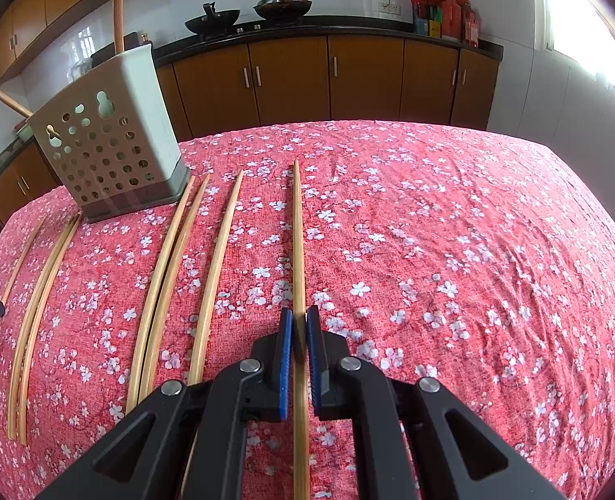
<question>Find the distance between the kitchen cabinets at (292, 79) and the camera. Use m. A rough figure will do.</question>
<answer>1.06 m.</answer>
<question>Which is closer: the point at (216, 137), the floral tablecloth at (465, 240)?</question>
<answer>The floral tablecloth at (465, 240).</answer>
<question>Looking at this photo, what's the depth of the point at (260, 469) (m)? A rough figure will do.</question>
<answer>0.08 m.</answer>
